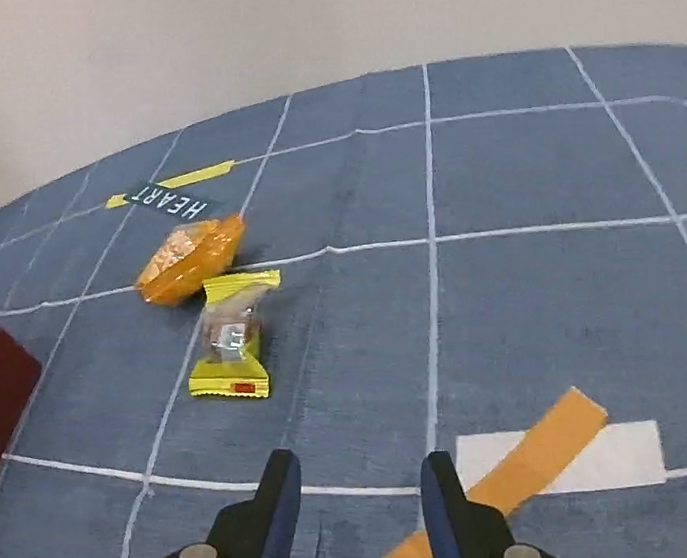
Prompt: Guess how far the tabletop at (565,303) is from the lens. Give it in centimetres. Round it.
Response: approx. 19 cm

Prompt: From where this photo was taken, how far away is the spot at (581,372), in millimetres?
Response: approx. 165 mm

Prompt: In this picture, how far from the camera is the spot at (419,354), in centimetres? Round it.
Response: approx. 19 cm

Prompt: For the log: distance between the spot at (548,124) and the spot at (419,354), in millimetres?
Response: approx. 191 mm

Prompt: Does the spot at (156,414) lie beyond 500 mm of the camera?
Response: nope

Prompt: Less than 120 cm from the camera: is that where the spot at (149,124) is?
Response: yep

